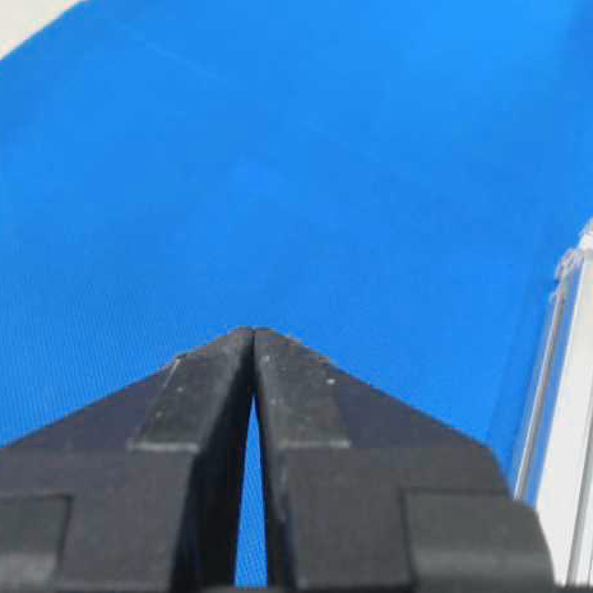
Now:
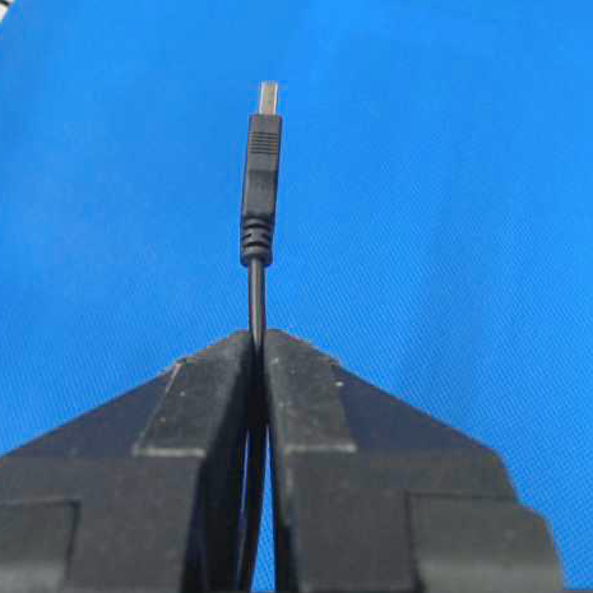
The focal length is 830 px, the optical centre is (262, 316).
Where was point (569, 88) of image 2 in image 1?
[446, 313]
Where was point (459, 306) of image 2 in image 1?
hidden
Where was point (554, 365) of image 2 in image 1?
hidden
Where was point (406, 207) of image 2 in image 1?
hidden
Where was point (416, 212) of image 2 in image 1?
hidden
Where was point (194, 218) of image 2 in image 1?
[74, 346]
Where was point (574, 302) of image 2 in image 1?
hidden
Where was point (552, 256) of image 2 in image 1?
hidden
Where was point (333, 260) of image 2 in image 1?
hidden
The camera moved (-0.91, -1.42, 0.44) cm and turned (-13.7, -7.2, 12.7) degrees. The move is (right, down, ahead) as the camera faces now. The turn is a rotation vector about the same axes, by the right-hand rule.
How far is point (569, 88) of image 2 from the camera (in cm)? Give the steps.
Same point in image 1: (446, 313)
Lens distortion: small
Without the rotation = (446, 313) rotated by (13.7, 7.2, -12.7) degrees = (539, 52)
Shift in y = 52 − 88 = -36 px
Pixels from centre = 52 − 316 = -264 px
Depth = (focal length × move down − pixels from centre × move ahead) ÷ shift = (830 × (-1.42) − (-264) × 0.44) ÷ (-36) = (-1178.6 − (-116.16)) ÷ (-36) = -1062.44 ÷ (-36) = 29.5 cm
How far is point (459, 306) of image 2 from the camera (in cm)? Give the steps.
Same point in image 1: hidden, so can't triangulate
Estimated depth ≈ 25.4 cm
